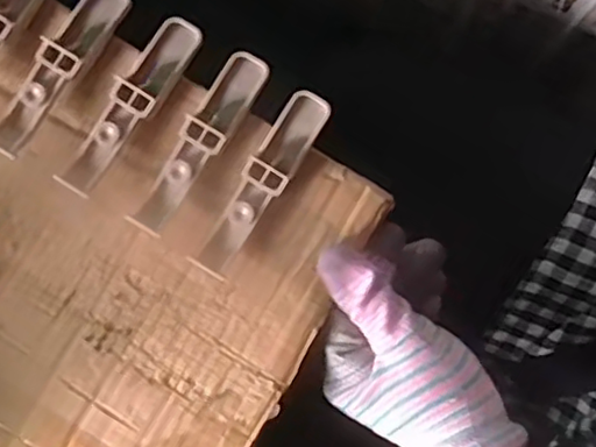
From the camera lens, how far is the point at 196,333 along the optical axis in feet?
1.146

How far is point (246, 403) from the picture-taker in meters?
0.336

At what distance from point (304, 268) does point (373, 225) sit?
0.040 metres

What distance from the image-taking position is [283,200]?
355 mm

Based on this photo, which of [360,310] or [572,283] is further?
[572,283]

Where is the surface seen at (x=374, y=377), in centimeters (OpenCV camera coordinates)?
(3.5, 7.1, 32.9)

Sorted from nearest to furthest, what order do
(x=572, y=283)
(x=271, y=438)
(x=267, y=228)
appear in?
(x=267, y=228) < (x=572, y=283) < (x=271, y=438)

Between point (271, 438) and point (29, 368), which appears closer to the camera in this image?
point (29, 368)

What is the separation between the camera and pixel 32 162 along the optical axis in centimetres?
37.1

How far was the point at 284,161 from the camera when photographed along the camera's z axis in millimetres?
353

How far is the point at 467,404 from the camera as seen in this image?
32.3cm

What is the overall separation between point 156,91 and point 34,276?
4.34 inches

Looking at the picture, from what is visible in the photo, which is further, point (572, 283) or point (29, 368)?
point (572, 283)

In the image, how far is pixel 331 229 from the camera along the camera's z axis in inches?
13.86

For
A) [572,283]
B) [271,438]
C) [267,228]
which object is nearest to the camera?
[267,228]

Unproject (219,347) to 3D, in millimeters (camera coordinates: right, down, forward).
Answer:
(-37, 59, 345)

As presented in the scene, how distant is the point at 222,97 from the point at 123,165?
0.061 m

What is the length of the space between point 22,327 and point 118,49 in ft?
0.482

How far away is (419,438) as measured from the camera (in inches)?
12.98

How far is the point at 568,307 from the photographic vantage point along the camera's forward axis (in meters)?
0.415

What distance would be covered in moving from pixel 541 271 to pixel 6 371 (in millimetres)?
289

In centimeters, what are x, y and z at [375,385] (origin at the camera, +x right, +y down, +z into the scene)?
(3.5, 7.4, 32.9)
